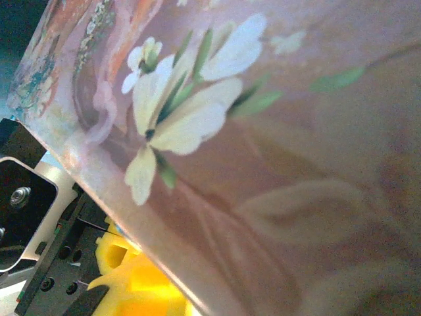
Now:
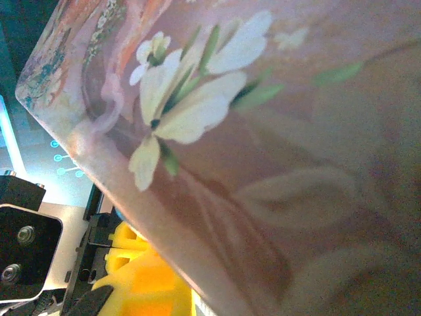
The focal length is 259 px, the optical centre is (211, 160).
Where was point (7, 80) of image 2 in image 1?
out of view
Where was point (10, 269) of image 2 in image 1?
out of view
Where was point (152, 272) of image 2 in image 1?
moved
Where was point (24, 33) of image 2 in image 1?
out of view
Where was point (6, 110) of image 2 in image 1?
out of view
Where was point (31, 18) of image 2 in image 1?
out of view
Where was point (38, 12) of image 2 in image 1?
out of view
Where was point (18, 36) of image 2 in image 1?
out of view
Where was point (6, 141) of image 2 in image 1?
out of view
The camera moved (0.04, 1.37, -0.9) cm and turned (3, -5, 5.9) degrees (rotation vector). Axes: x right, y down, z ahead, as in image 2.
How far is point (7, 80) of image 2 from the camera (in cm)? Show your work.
In image 1: out of view, so can't triangulate
Depth by eye ≈ 51.8 cm
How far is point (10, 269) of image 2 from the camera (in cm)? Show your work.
In image 1: out of view, so can't triangulate
Depth by eye ≈ 12.2 cm
